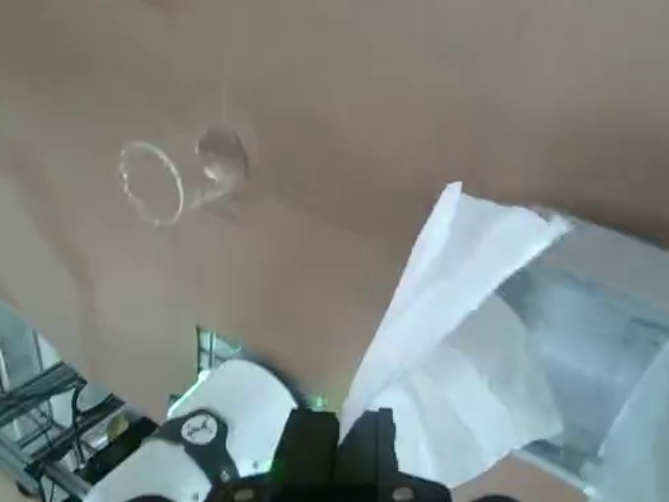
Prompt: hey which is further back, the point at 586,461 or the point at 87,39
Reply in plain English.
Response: Comparing how far the point at 586,461 and the point at 87,39 are from the camera, the farther is the point at 87,39.

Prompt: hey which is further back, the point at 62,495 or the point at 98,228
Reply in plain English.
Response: Comparing how far the point at 62,495 and the point at 98,228 are from the camera, the farther is the point at 62,495.

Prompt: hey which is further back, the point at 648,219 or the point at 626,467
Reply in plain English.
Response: Comparing how far the point at 648,219 and the point at 626,467 are from the camera, the farther is the point at 648,219.

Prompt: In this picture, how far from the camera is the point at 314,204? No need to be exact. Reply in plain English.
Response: The camera depth at the point at 314,204 is 522 mm.

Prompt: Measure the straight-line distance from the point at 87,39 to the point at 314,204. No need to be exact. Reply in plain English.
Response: The actual distance between the point at 87,39 and the point at 314,204 is close to 325 mm.

